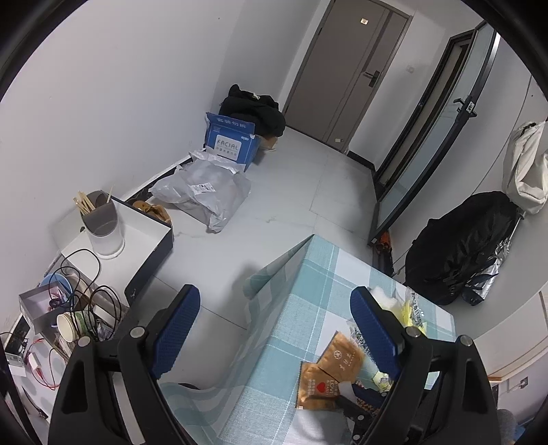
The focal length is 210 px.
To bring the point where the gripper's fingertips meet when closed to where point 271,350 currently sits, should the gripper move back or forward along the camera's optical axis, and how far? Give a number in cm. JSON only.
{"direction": "forward", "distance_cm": 9.2}

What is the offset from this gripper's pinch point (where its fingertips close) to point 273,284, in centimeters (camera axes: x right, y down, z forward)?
(0.1, 7.9, 32.5)

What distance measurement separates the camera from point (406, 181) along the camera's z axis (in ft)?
3.898

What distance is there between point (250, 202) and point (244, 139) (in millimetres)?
356

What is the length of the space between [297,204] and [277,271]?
2.611ft

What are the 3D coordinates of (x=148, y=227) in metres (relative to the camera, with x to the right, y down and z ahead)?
(-0.389, -0.019, 0.577)

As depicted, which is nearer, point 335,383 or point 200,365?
point 335,383

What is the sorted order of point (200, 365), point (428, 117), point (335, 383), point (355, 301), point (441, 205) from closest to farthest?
1. point (355, 301)
2. point (335, 383)
3. point (200, 365)
4. point (441, 205)
5. point (428, 117)

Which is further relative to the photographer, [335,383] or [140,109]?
[140,109]

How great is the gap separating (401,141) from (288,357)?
2183mm

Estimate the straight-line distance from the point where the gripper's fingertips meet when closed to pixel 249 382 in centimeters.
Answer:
14.4

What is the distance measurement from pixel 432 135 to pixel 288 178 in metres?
1.077

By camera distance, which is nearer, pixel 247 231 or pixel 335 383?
pixel 335 383

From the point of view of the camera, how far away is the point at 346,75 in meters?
1.672

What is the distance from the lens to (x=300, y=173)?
149.3 centimetres

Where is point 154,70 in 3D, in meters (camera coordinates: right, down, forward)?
(-0.410, -0.566, 0.476)

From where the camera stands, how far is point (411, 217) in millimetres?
1001

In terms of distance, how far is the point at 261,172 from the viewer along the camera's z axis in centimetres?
131.4

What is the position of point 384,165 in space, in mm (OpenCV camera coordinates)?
(1149, -700, 1880)

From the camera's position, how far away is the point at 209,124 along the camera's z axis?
1040mm

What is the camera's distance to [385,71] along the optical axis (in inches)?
57.98

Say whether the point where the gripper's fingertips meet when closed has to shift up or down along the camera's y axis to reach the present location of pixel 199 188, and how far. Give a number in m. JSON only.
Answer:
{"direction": "up", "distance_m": 0.218}

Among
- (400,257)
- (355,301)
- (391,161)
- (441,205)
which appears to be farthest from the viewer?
(391,161)

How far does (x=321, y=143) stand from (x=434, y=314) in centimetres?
222.1

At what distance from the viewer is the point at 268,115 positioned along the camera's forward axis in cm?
98.2

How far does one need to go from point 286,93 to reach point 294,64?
1.208ft

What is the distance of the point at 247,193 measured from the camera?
1.032 meters
